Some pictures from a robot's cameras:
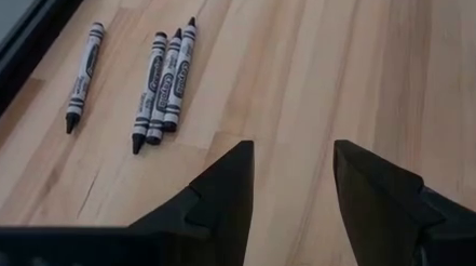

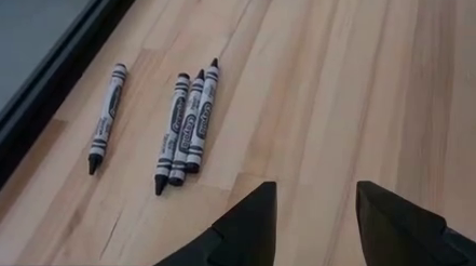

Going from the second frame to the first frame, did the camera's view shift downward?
yes

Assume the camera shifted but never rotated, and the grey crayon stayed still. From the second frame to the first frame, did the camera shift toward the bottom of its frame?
yes

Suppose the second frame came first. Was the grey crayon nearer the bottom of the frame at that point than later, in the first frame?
yes

